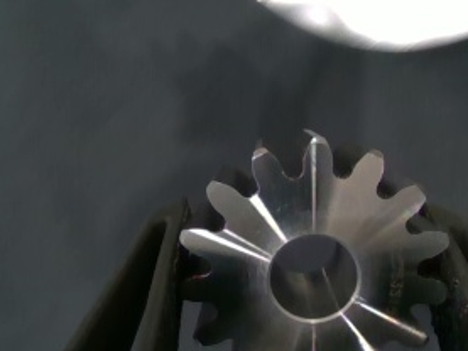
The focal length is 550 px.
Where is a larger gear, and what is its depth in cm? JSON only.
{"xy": [311, 286], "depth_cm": 10.8}
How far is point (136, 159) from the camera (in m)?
0.185
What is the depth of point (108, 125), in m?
0.182
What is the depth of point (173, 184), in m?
0.188
